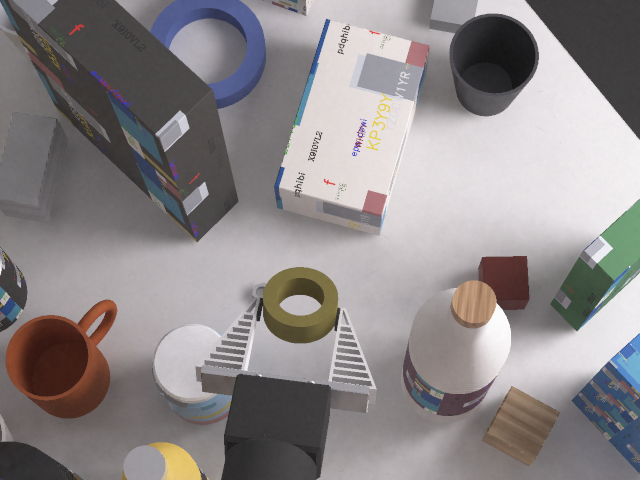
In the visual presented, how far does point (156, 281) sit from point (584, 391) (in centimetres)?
39.0

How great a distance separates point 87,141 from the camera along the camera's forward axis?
1.343 m

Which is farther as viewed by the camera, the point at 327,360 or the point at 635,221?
the point at 327,360

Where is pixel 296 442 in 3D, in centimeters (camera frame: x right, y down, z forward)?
(-1.4, 12.5, 89.4)

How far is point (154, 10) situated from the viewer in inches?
54.24

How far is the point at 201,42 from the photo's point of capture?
1.368m

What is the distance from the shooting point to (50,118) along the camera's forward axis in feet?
4.241

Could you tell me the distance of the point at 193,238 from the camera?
1.311m

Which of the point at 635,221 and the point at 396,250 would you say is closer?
the point at 635,221

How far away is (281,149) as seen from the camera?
1.338 metres

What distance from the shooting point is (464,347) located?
105.0 cm

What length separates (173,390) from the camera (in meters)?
1.160

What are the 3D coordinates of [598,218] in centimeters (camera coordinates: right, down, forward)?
(25.2, -1.9, 131.6)

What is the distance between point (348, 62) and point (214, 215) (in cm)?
18.1

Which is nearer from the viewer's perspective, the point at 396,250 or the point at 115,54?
the point at 115,54

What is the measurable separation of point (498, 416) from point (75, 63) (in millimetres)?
457

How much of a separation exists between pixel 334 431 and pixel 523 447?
0.545 ft

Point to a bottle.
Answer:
(455, 352)
